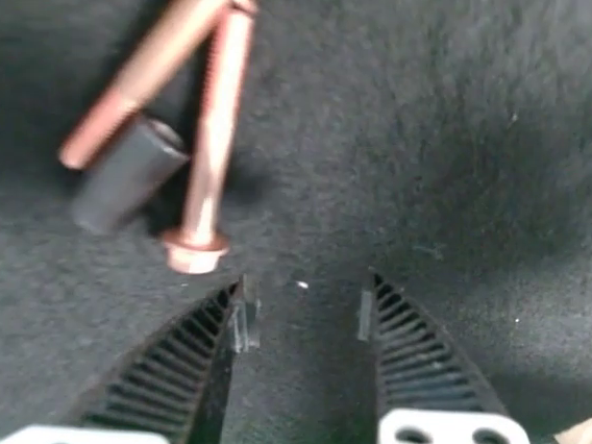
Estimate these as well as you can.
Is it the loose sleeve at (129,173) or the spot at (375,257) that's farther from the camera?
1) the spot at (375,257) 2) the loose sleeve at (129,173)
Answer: 1
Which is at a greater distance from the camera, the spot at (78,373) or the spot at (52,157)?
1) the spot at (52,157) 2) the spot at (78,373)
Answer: 2
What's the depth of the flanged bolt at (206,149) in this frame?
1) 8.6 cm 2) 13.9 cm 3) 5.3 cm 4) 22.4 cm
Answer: 2
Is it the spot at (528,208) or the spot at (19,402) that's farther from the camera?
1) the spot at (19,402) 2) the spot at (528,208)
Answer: 1
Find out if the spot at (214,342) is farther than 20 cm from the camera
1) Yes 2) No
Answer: 2
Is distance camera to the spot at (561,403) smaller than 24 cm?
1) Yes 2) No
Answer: 1
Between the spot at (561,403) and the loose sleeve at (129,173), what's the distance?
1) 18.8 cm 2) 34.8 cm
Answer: 1
